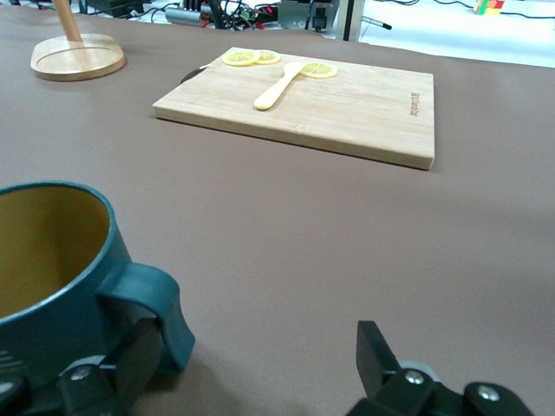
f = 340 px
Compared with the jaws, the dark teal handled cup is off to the left.
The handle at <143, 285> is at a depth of one hundred thirty-seven millimetres.
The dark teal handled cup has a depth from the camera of one hundred twenty-four millimetres.
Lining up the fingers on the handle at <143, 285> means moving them forty-six millimetres left and thirty-four millimetres up.
